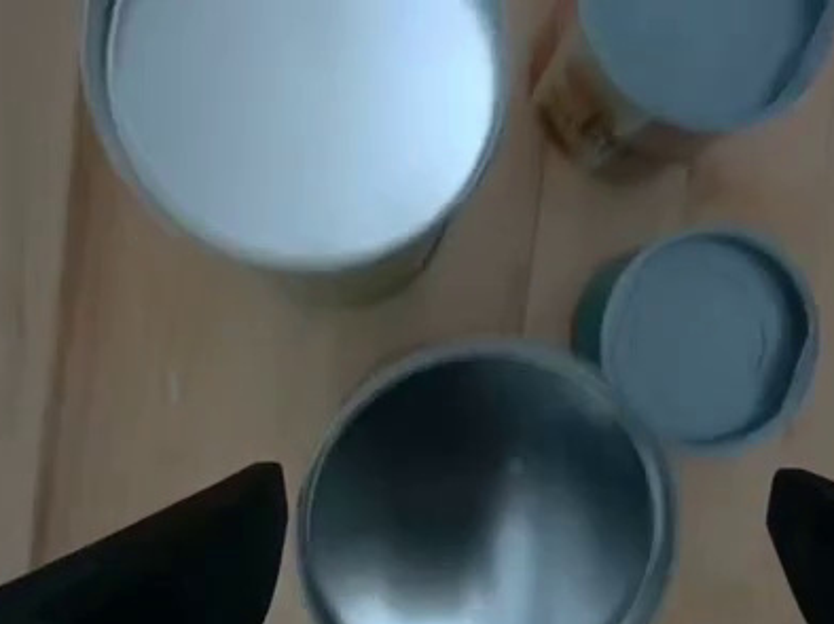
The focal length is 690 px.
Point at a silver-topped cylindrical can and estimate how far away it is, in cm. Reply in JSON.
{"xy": [487, 523], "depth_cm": 12.1}
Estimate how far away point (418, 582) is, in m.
0.121
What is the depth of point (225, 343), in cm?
21.0
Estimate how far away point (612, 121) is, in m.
0.178
